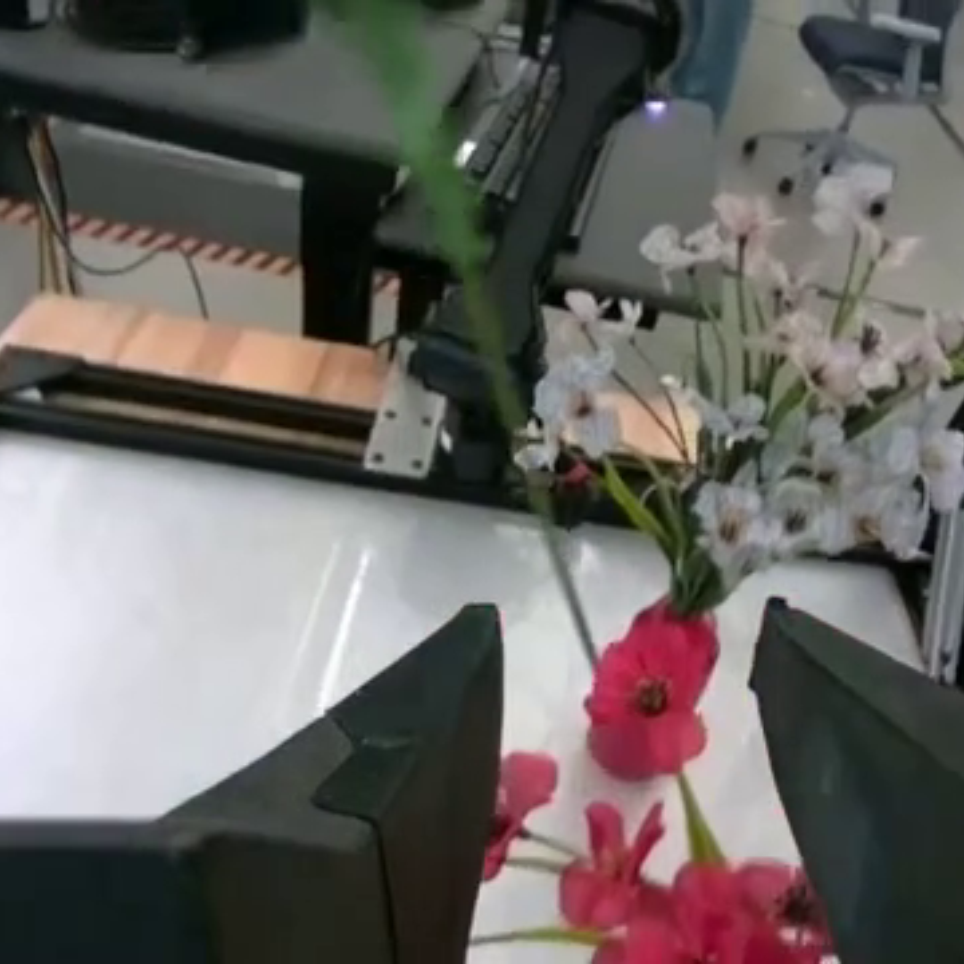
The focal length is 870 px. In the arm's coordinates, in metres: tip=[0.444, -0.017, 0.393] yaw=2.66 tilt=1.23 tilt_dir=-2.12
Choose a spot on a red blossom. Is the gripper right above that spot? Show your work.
Red blossom: pixel (534, 793)
Going straight down, the gripper lands: below the picture
Offset right in the picture ≈ 0.005 m
Offset up in the picture ≈ 0.043 m
Picture right, in the arm's axes = (cos(yaw), sin(yaw)) = (cos(2.66), sin(2.66)) = (-0.886, 0.463)
Picture up, in the arm's axes = (-sin(yaw), cos(yaw)) = (-0.463, -0.886)
Move = offset right * picture right + offset up * picture up = 0.005 * (-0.886, 0.463) + 0.043 * (-0.463, -0.886) = (-0.024, -0.036) m
Goal = tip + move = (0.444, -0.017) + (-0.024, -0.036) = (0.420, -0.053) m
Length of the move = sqrt((-0.024)^2 + (-0.036)^2) = 0.043 m
Lined up (within 0.02 m)? 0.043 >= 0.02, so no
